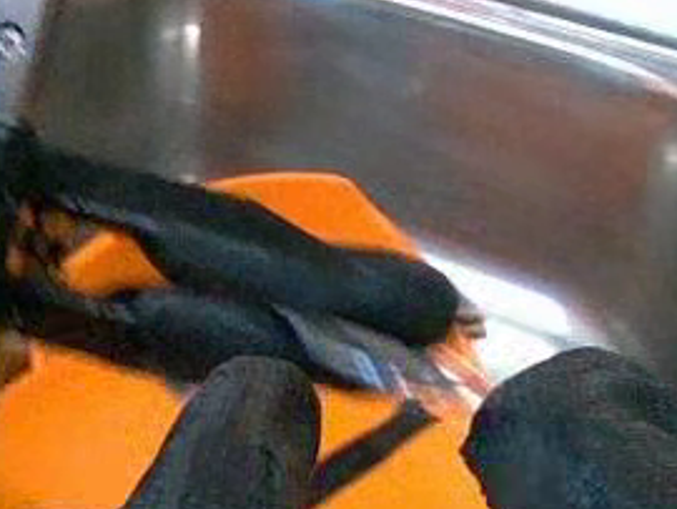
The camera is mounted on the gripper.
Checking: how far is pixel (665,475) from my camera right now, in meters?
Roughly 0.075m
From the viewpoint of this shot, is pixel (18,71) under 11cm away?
Nope
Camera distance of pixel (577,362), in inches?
Roughly 3.9in
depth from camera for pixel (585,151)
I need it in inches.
Roughly 19.5in
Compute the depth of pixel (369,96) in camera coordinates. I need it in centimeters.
Roughly 55.0cm
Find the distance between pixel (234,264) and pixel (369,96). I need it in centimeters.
Roughly 38.9cm
